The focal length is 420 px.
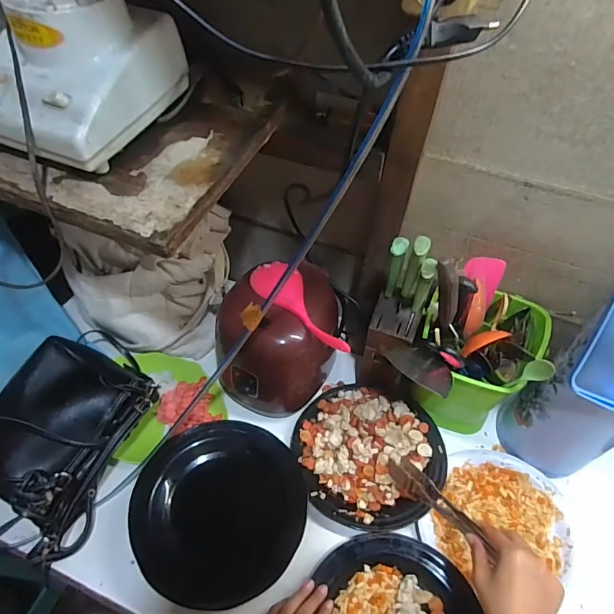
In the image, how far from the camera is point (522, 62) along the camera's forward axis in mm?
451

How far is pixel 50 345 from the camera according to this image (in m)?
0.596

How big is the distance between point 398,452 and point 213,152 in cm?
47.0

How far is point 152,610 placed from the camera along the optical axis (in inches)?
19.08

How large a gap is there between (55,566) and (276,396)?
1.199 ft

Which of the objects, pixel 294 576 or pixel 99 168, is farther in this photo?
pixel 294 576

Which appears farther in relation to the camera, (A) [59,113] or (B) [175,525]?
(B) [175,525]

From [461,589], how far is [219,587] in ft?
0.980

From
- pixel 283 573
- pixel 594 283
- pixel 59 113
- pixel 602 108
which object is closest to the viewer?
pixel 59 113

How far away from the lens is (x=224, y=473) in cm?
55.0

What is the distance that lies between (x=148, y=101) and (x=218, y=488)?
18.03 inches

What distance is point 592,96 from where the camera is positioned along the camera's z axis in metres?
0.445

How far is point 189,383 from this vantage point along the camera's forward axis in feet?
2.265

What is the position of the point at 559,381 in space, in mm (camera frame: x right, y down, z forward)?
(320, 97, 540)

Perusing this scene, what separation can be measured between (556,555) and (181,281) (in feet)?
2.170

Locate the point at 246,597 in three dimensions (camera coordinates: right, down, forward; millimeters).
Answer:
(-75, 357, 480)

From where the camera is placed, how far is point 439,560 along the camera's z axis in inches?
20.40

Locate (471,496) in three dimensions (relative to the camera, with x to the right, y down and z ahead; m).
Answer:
(0.234, 0.273, 0.586)

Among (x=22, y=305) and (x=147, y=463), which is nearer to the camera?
(x=147, y=463)

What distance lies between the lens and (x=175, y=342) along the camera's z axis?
70.8 cm

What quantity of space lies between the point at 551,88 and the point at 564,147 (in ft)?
0.213

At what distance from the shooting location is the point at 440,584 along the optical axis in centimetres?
50.6

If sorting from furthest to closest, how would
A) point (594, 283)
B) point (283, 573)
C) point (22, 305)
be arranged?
point (22, 305)
point (594, 283)
point (283, 573)
